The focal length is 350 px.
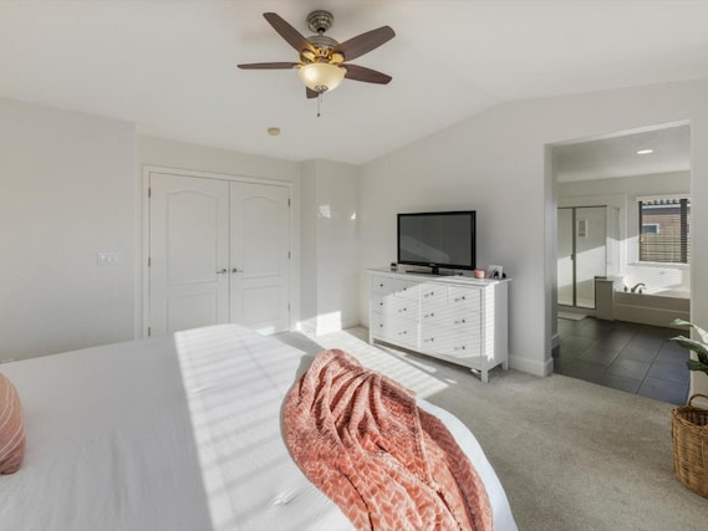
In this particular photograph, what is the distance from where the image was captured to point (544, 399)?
2.83m

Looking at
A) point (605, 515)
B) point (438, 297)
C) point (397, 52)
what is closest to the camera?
point (605, 515)

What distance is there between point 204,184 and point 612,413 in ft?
14.3

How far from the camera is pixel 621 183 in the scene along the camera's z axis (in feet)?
18.9

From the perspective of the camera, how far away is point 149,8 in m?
1.98

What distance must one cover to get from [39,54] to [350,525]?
322 centimetres

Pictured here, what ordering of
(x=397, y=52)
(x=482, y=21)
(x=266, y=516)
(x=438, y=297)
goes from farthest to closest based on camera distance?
(x=438, y=297) → (x=397, y=52) → (x=482, y=21) → (x=266, y=516)

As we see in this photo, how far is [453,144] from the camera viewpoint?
3911 mm

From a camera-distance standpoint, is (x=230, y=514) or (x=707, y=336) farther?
(x=707, y=336)

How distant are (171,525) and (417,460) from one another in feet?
2.22

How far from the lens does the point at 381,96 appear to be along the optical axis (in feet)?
10.4

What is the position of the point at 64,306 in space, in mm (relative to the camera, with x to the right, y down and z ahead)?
(-2466, 348, 2987)

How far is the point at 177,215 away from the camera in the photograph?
385cm

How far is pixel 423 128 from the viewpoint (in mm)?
3958

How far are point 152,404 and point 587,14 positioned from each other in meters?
2.97

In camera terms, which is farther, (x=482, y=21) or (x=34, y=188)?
(x=34, y=188)

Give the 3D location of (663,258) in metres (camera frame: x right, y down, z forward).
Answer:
(5.01, -0.12, 5.70)

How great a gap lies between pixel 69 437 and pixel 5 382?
1.11ft

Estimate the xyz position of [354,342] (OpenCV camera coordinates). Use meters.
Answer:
(0.00, 0.96, 4.36)

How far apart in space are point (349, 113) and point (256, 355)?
2558 mm

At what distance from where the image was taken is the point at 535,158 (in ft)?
10.8

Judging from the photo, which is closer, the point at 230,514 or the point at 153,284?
the point at 230,514

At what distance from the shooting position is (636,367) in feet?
11.3
